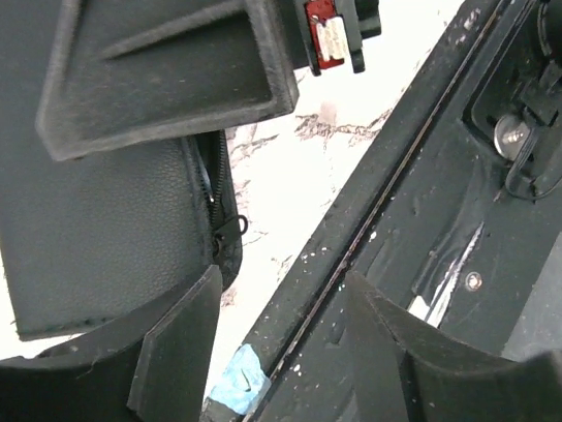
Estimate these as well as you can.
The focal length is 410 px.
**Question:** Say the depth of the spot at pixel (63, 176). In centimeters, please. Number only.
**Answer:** 17.5

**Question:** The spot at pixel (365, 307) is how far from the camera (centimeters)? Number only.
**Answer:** 10.2

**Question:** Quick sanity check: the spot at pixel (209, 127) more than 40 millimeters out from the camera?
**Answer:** Yes.

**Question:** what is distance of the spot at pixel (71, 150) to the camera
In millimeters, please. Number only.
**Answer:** 124

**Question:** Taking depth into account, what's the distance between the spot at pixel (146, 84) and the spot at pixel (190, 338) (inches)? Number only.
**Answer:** 2.7

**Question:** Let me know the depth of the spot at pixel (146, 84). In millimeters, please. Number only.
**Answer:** 110

